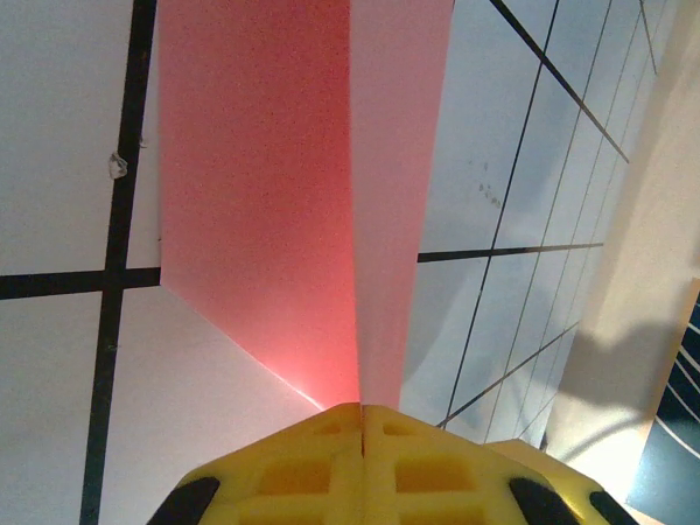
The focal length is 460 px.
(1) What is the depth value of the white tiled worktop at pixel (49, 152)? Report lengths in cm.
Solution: around 7.1 centimeters
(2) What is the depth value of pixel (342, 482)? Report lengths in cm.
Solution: around 6.3 centimeters
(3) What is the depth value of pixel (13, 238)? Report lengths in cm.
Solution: around 7.1 centimeters
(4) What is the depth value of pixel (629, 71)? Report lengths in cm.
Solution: around 40.1 centimeters
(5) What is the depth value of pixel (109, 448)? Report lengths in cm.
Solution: around 9.5 centimeters
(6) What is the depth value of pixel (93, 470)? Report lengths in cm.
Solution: around 9.4 centimeters
